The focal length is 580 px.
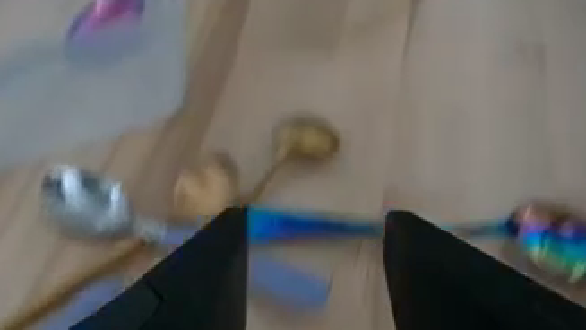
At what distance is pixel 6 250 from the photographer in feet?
0.992

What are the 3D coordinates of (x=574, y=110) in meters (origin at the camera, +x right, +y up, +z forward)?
(0.176, 0.034, 0.367)

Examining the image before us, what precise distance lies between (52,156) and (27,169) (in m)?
0.016

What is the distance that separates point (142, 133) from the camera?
0.354 metres

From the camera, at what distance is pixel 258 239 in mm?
304

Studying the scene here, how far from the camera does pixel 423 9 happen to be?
0.433 m

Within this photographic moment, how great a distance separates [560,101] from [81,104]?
0.306 m

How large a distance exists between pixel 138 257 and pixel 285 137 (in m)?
0.107

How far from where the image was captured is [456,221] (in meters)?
0.314

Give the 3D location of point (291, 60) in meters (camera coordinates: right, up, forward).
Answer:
(-0.002, 0.072, 0.398)

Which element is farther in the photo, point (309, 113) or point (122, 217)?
point (309, 113)

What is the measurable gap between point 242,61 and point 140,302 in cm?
34.0

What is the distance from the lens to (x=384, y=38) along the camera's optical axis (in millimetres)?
411

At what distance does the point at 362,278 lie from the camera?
293 mm

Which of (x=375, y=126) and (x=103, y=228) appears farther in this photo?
(x=375, y=126)

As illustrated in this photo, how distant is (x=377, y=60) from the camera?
0.397m

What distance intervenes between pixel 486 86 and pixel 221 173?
18.7 cm

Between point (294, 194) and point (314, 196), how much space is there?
11 millimetres

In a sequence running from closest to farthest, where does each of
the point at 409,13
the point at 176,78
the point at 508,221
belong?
the point at 508,221 → the point at 176,78 → the point at 409,13

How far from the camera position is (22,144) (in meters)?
0.349

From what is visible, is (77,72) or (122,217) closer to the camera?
(122,217)

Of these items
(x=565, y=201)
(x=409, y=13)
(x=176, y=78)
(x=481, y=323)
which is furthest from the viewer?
(x=409, y=13)

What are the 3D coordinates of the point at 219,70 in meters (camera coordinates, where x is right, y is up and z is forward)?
(-0.050, 0.064, 0.390)
